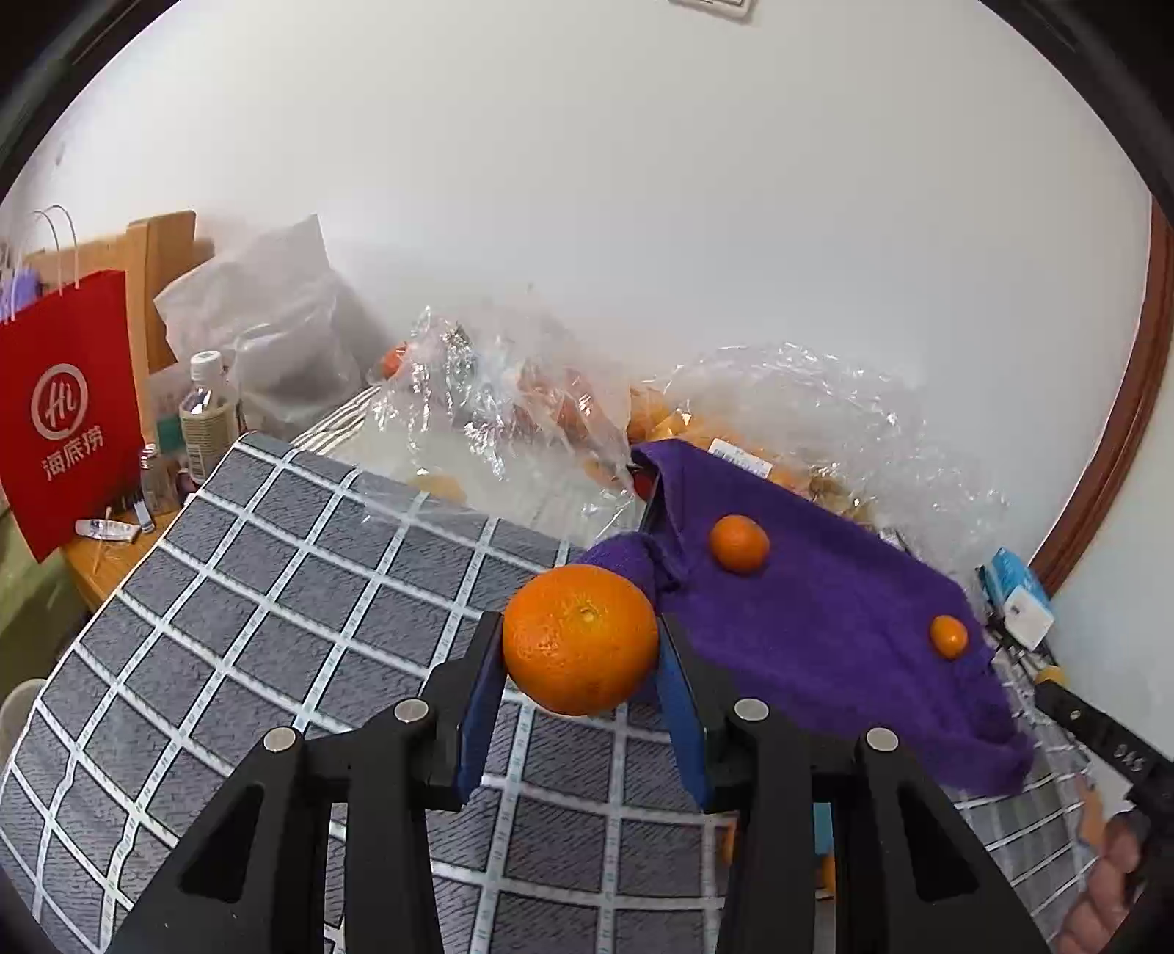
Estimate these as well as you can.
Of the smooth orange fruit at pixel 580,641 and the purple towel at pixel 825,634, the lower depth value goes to the smooth orange fruit.
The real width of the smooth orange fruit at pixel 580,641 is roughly 3.7cm.
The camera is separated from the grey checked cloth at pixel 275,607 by 16.8cm.
